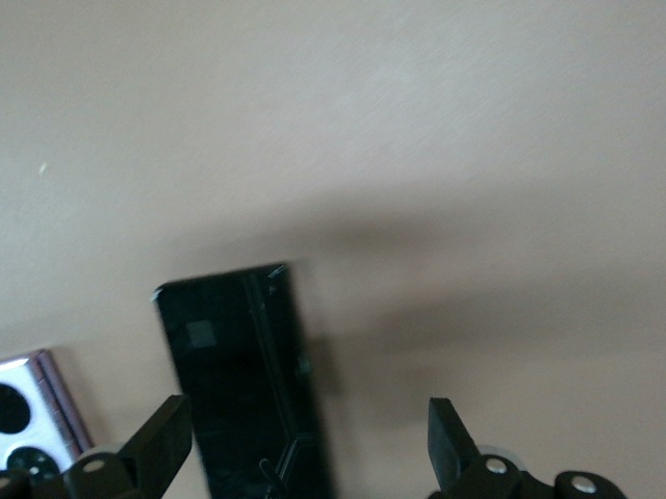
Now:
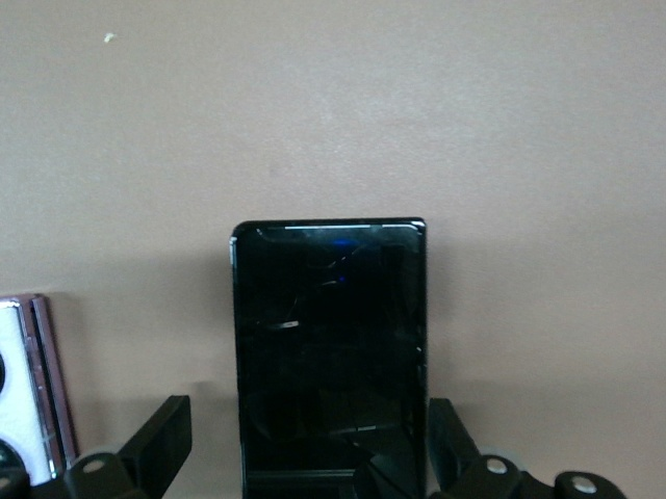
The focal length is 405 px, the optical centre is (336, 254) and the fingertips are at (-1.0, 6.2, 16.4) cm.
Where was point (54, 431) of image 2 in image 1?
[72, 439]
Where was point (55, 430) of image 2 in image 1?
[73, 438]
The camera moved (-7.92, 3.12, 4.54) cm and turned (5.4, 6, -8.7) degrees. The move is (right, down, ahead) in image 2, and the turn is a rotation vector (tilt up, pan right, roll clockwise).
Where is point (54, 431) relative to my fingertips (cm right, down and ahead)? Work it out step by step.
In image 1: (72, 439)
Lens distortion: small
Without the rotation = (72, 439) rotated by (-5.4, -6, 8.7) degrees = (-40, 453)
Parallax in x = -40 - 54 = -94 px
Pixels from centre = -40 - 336 = -376 px
Depth = (focal length * move right - pixels from centre * move ahead) / parallax = (405 * (-7.92) - (-376) * 4.54) / (-94) = (-3207.6 - (-1707.04)) / (-94) = -1500.56 / (-94) = 16.0 cm
Right of the camera ~ -11.3 cm
Down from the camera ~ 7.1 cm
From the fingertips = (right, down, depth) - fingertips = (-11.3, 7.1, 16.0) - (-1.0, 6.2, 16.4) = (-10.3, 0.9, -0.4) cm
Would closing now pinch that exact spot? no
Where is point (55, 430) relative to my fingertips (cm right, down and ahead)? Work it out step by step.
In image 1: (73, 438)
Lens distortion: small
Without the rotation = (73, 438) rotated by (-5.4, -6, 8.7) degrees = (-39, 452)
Parallax in x = -39 - 55 = -94 px
Pixels from centre = -39 - 336 = -375 px
Depth = (focal length * move right - pixels from centre * move ahead) / parallax = (405 * (-7.92) - (-375) * 4.54) / (-94) = (-3207.6 - (-1702.5)) / (-94) = -1505.1 / (-94) = 16.0 cm
Right of the camera ~ -11.2 cm
Down from the camera ~ 7.1 cm
From the fingertips = (right, down, depth) - fingertips = (-11.2, 7.1, 16.0) - (-1.0, 6.2, 16.4) = (-10.2, 0.9, -0.4) cm
Would closing now pinch that exact spot? no
